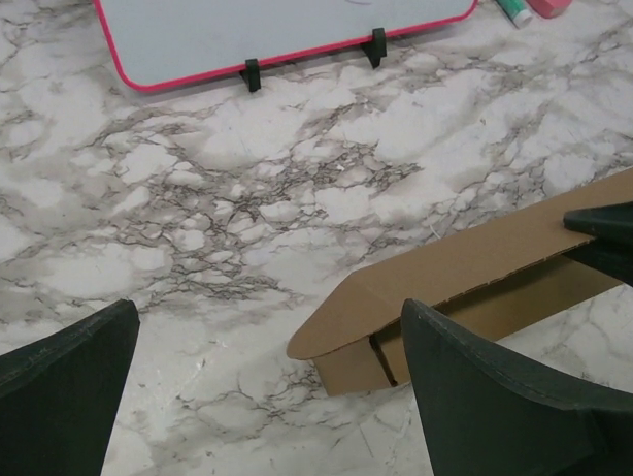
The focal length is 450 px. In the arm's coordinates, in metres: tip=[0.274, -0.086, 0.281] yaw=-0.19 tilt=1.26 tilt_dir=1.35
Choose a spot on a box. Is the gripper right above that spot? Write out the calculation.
Box: pixel (493, 276)
Going straight down, the gripper lands at: (252, 388)
Offset right in the picture ≈ 0.107 m
Offset up in the picture ≈ 0.030 m
Picture right, in the arm's axes = (cos(yaw), sin(yaw)) = (cos(-0.19), sin(-0.19)) = (0.982, -0.189)
Picture up, in the arm's axes = (-sin(yaw), cos(yaw)) = (0.189, 0.982)
Move = offset right * picture right + offset up * picture up = 0.107 * (0.982, -0.189) + 0.030 * (0.189, 0.982) = (0.111, 0.009) m
New position = tip + move = (0.274, -0.086) + (0.111, 0.009) = (0.385, -0.077) m
Length of the move = sqrt(0.111^2 + 0.009^2) = 0.111 m
Lined up (within 0.02 m)? 0.111 >= 0.02, so no
